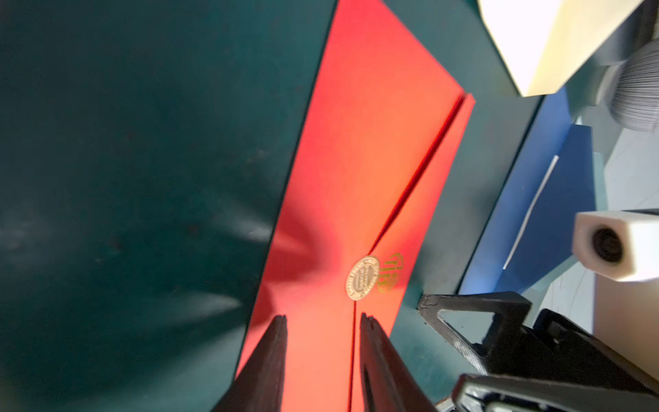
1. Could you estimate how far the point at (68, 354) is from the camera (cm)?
6.5 cm
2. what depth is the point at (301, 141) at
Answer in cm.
8.7 cm
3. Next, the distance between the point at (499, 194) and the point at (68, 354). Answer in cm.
28.1 cm
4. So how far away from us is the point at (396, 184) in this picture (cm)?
12.5 cm
